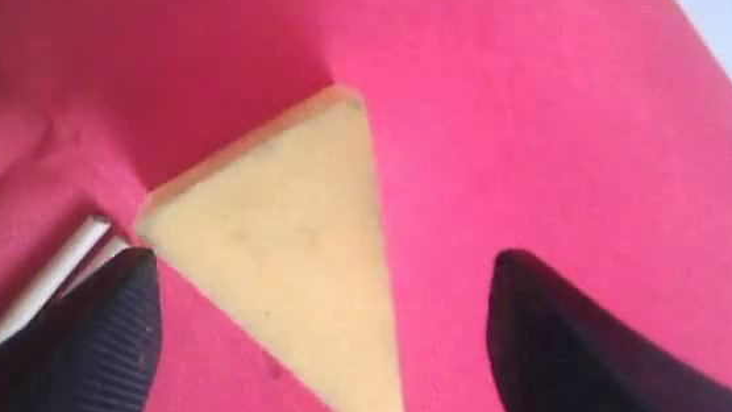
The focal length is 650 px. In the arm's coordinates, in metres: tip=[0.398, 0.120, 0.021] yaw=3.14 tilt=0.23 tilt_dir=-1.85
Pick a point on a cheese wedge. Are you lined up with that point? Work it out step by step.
Cheese wedge: pixel (300, 274)
Where the gripper would land: (328, 286)
Gap right in the picture: about -0.006 m
Gap up in the picture: about 0.003 m
Picture right, in the arm's axes = (cos(yaw), sin(yaw)) = (cos(3.14), sin(3.14)) = (-1.000, 0.002)
Picture up, in the arm's axes = (-sin(yaw), cos(yaw)) = (-0.002, -1.000)
Move = gap right * picture right + gap up * picture up = -0.006 * (-1.000, 0.002) + 0.003 * (-0.002, -1.000) = (0.006, -0.003) m
New position = tip + move = (0.398, 0.120) + (0.006, -0.003) = (0.404, 0.117) m
Length of the move = sqrt(0.006^2 + (-0.003)^2) = 0.007 m
Lined up (within 0.02 m)? 0.007 < 0.02, so yes
